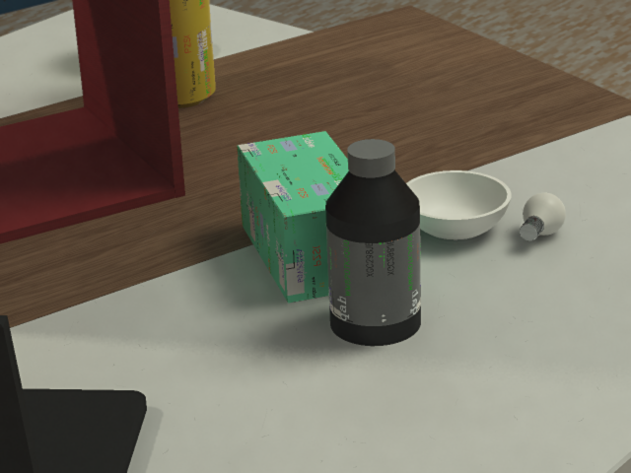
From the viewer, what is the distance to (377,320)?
3.525 feet

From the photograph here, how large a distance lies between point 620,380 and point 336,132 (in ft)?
1.405

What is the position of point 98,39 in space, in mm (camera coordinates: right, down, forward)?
(-177, -160, 1356)

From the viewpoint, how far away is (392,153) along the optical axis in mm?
1046

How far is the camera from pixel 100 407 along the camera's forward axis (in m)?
1.010

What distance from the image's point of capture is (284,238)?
43.81 inches

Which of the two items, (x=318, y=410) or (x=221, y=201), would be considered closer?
(x=318, y=410)

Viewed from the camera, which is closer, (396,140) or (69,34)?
(396,140)

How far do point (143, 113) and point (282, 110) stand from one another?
166 mm

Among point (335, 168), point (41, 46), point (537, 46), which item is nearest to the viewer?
point (335, 168)

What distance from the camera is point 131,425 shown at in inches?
39.03

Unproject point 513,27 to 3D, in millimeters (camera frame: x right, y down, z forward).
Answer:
(472, -500, 3985)

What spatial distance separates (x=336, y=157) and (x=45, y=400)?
0.290 metres

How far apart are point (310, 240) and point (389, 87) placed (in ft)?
1.250

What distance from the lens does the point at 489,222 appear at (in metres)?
1.189

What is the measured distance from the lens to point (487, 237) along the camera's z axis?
3.973 feet

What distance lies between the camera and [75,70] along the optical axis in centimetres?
153.5
